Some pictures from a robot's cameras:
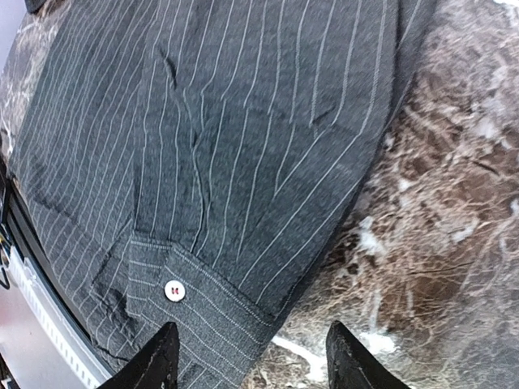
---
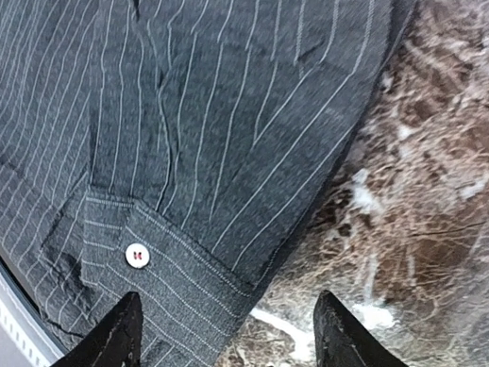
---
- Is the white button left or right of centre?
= left
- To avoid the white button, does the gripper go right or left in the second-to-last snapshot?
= right
